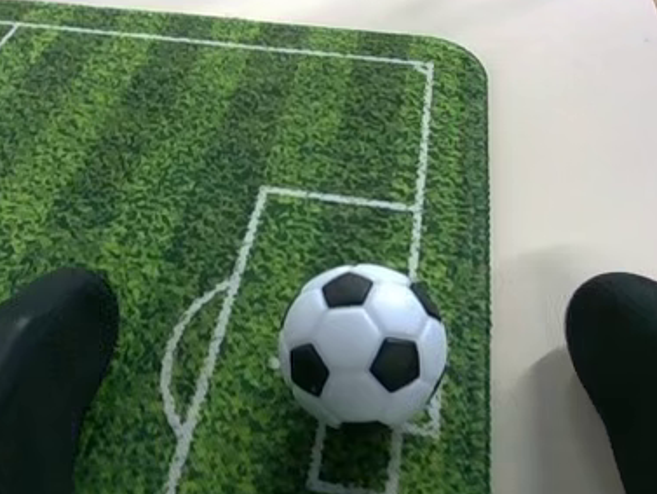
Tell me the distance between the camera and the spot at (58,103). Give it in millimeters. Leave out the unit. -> 145
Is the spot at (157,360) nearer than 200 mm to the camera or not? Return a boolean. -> true
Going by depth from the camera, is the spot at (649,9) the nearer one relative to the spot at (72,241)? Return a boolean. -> false
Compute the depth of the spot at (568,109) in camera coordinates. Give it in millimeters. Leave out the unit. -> 146
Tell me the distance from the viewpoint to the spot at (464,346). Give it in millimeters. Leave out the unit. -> 103
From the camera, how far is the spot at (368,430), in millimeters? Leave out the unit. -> 93
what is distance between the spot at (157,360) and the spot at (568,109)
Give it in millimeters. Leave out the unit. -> 99
